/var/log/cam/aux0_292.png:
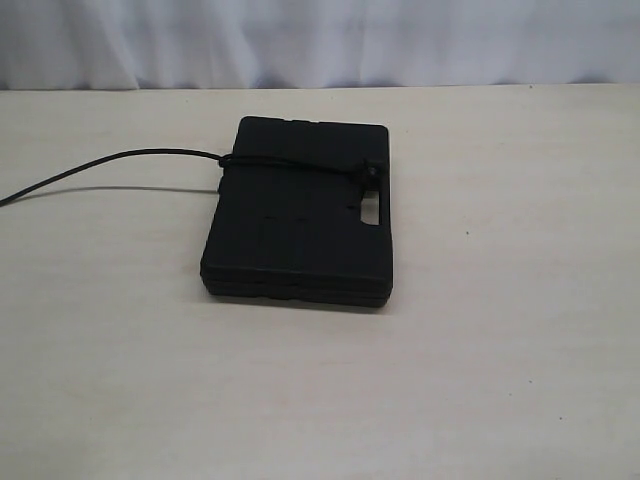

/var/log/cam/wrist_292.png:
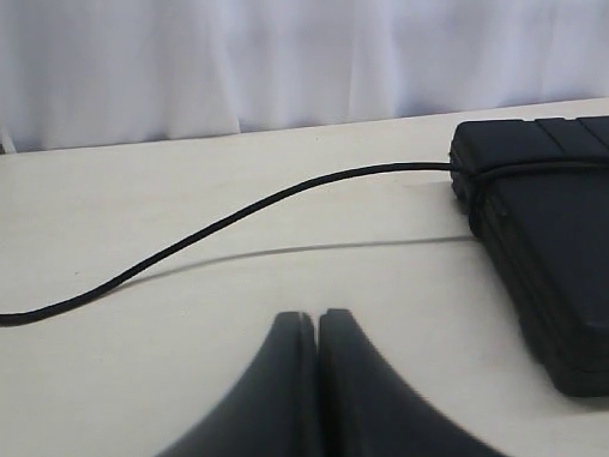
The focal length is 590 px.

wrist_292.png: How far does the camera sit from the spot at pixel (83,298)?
44 centimetres
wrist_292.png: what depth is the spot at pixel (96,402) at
36 centimetres
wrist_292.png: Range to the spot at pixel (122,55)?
62 centimetres
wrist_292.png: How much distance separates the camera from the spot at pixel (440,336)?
40 centimetres
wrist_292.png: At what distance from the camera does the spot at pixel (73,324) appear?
42 centimetres
